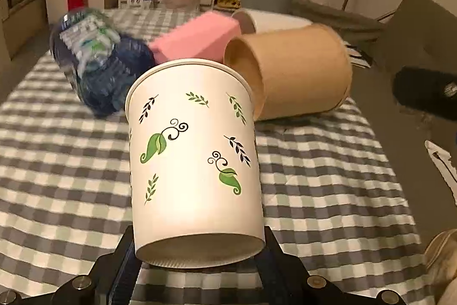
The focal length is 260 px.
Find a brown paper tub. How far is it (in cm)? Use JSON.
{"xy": [296, 72], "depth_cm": 17.6}
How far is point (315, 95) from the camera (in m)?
0.191
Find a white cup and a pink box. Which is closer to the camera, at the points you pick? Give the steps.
White cup: pixel (196, 192), depth ≈ 8.9 cm
Pink box: pixel (201, 37), depth ≈ 21.4 cm
Depths: 8.9 < 21.4
Closer: white cup
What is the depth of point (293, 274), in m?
0.080
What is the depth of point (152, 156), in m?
0.099
